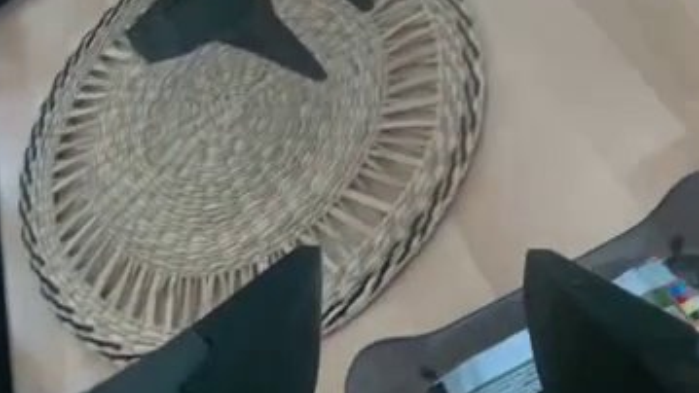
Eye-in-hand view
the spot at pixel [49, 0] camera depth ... 0.640 metres
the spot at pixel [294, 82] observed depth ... 0.465 metres
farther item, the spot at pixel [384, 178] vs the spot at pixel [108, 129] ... The spot at pixel [108, 129]
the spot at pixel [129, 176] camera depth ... 0.492 metres
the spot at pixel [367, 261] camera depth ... 0.388 metres
